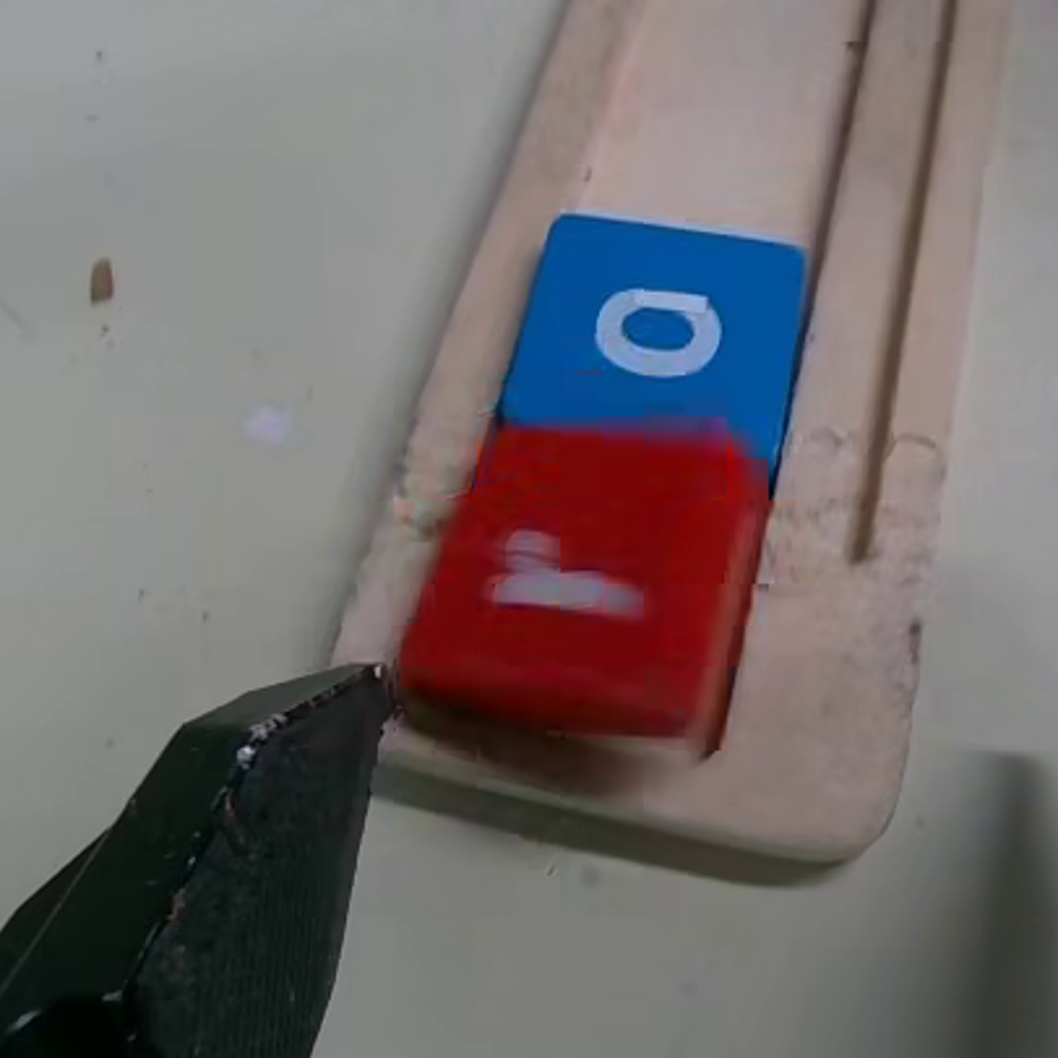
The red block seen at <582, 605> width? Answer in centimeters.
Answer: 3.0
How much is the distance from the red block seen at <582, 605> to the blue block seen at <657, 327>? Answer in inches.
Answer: 1.4
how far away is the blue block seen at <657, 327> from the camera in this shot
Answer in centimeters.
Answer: 11.2
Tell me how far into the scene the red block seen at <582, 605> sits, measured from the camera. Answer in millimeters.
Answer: 97
